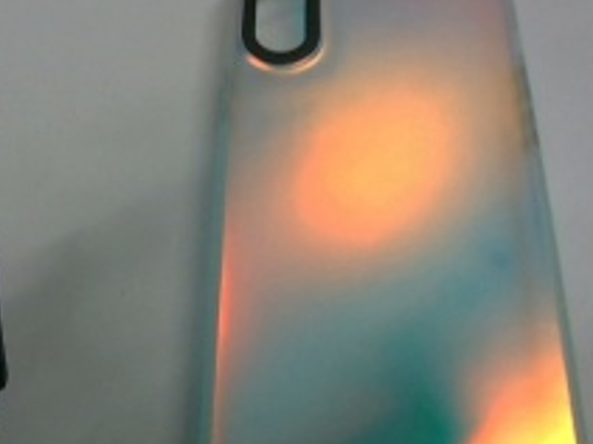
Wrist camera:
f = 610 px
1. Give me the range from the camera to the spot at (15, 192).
14.3 centimetres
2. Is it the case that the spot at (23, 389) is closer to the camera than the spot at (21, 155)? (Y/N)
Y
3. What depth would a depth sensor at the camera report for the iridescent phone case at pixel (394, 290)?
13.6 centimetres
